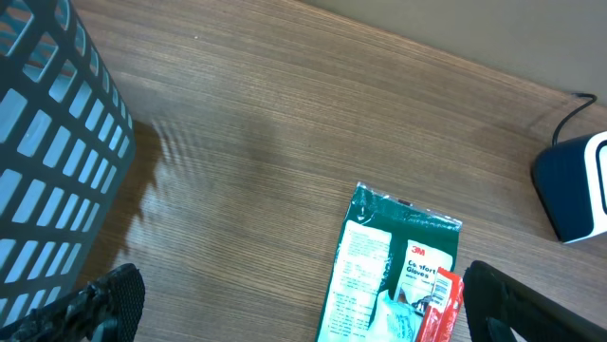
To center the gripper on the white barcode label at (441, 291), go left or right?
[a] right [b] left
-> a
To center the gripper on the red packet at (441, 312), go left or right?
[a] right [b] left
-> a
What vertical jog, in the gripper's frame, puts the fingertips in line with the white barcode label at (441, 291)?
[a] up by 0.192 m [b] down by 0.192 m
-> b
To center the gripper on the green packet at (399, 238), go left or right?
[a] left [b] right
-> b
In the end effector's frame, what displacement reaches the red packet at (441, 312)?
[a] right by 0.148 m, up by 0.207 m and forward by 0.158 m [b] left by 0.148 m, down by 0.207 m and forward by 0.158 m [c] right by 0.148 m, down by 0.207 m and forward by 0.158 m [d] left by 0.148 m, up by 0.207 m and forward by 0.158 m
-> c
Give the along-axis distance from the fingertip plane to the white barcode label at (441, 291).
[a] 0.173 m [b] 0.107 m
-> a
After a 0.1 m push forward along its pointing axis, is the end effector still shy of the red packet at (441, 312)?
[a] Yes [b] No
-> a
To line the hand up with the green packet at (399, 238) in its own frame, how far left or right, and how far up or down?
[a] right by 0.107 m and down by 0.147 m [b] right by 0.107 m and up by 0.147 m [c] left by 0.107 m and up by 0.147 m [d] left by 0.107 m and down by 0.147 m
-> a
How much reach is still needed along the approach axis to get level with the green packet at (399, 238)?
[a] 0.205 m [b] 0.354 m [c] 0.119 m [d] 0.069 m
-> a
